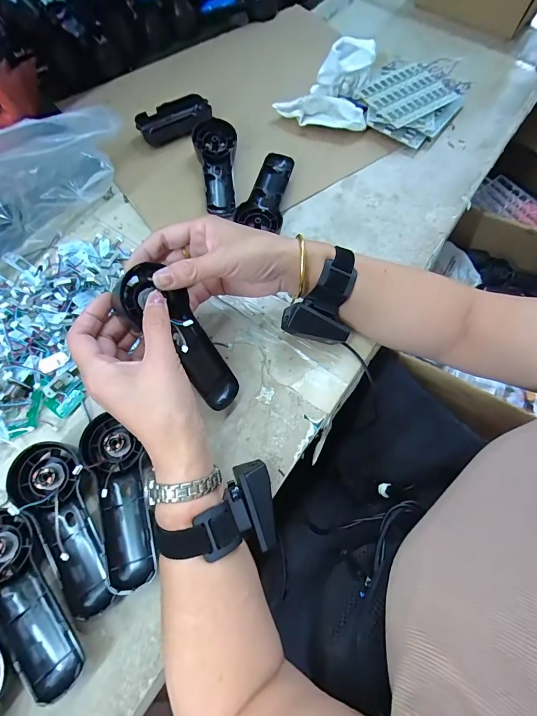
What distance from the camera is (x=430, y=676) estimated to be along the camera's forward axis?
0.163 metres

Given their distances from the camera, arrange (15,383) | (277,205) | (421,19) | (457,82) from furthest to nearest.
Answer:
(421,19), (457,82), (277,205), (15,383)

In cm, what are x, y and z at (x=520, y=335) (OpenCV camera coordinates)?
(23.8, -2.1, 32.4)

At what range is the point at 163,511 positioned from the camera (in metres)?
0.248

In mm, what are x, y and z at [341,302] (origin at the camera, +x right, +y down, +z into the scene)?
(75, -58, 353)

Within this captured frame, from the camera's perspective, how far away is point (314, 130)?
1.699ft

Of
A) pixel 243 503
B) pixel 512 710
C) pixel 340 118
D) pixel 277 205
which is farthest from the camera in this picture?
pixel 340 118

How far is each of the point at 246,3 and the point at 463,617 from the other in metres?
0.952

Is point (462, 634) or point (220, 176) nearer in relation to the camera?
point (462, 634)

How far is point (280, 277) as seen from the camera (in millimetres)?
339

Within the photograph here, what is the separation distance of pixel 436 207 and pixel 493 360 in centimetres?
25.5

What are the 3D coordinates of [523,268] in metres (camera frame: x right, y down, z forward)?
(0.578, -0.204, 0.777)

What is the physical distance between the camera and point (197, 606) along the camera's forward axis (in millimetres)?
246

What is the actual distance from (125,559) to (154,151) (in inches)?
20.80

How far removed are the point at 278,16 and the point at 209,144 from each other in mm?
412

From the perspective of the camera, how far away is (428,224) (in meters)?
0.464

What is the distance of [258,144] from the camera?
21.03 inches

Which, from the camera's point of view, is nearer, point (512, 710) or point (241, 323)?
point (512, 710)

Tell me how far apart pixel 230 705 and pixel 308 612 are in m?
0.183

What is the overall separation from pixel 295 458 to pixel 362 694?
0.174m

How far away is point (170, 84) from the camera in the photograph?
2.245ft

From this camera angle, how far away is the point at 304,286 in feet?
1.149
